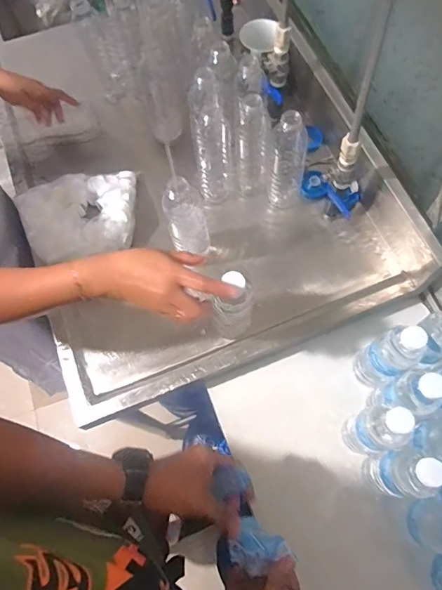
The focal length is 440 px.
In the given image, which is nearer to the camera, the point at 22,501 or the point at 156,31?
the point at 22,501

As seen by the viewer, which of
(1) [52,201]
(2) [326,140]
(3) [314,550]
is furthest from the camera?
(2) [326,140]

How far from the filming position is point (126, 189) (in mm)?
816

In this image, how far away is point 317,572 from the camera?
2.181 ft

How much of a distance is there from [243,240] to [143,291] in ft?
1.061

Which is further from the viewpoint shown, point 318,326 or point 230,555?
point 318,326

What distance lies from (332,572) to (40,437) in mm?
478

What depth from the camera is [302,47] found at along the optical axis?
0.801 m

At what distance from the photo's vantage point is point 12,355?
1.068 meters

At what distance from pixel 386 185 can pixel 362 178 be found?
0.069 metres

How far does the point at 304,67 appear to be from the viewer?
0.834 m

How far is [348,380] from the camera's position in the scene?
0.754 metres

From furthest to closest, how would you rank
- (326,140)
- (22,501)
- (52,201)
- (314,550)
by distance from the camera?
(326,140) > (52,201) > (314,550) > (22,501)

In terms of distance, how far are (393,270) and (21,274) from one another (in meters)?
0.605

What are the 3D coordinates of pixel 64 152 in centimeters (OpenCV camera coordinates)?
(-32.2, -29.3, 90.7)

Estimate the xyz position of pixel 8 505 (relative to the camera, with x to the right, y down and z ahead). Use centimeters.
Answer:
(-23.2, 22.9, 47.8)

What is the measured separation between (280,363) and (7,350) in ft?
2.206

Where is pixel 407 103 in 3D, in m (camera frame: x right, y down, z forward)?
(0.315, -0.323, 0.742)

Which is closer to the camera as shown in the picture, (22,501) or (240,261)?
(22,501)

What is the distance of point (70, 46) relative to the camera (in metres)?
0.889

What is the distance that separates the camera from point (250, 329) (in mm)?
742

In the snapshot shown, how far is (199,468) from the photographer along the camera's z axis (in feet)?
1.757

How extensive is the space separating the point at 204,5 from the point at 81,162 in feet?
1.293
